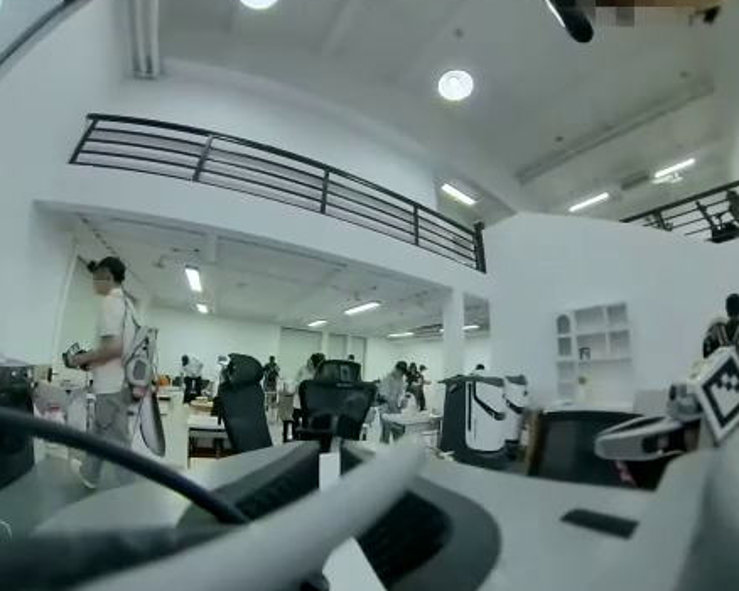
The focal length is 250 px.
The point at x=493, y=272 sits deeper in the scene than the point at x=446, y=357, by 0.63 metres.
The point at x=162, y=243 sits deeper in the scene than the point at x=311, y=387, by 1.36 metres.
The point at x=476, y=240 sits deeper in the scene than the point at x=436, y=276, by 1.02 metres.
In this image, the depth of the point at x=184, y=110 is roughly 2.33 metres.
Measured in 3D, the distance from the point at x=162, y=243 to the point at x=184, y=110 is 1.85 metres.
